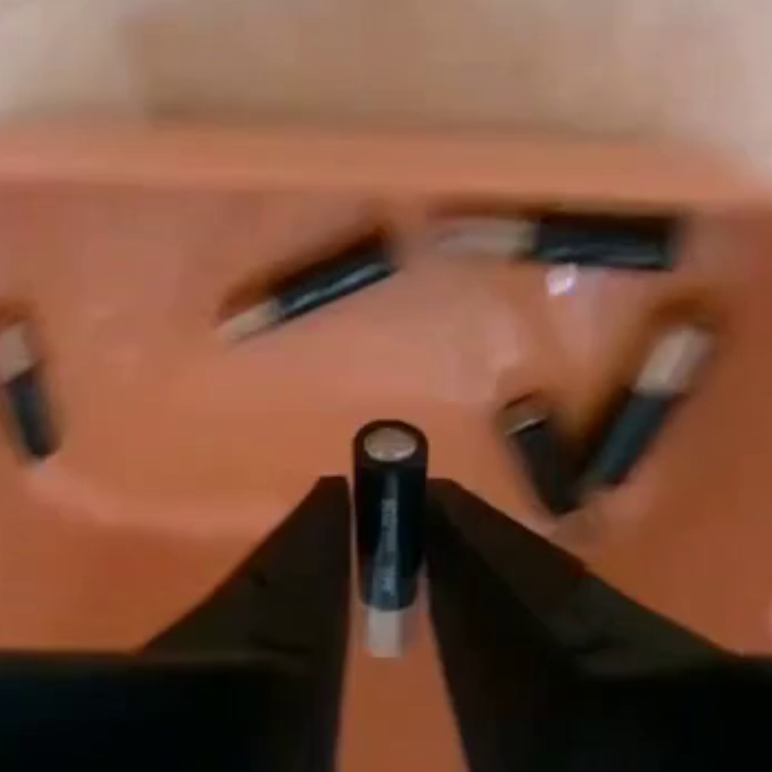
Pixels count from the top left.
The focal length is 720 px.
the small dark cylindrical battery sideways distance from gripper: 0.2 centimetres to the left
